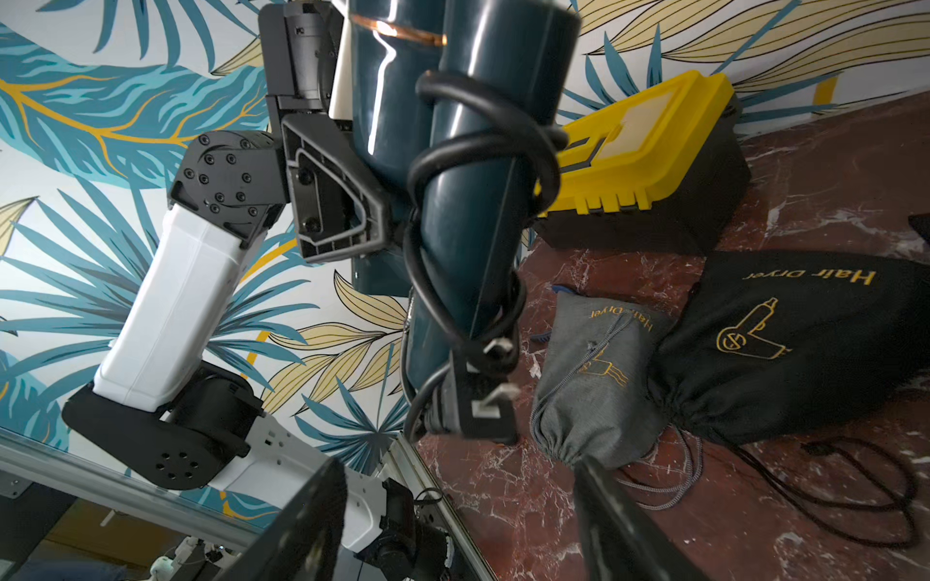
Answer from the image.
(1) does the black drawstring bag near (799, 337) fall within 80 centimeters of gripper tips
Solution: Yes
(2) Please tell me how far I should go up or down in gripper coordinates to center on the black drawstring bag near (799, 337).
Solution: Down 7.4 centimeters
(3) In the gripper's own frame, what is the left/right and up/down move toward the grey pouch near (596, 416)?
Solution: Right 15.0 centimeters, then down 19.1 centimeters
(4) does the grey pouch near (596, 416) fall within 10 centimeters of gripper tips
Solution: No
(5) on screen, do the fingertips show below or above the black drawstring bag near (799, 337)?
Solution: Below
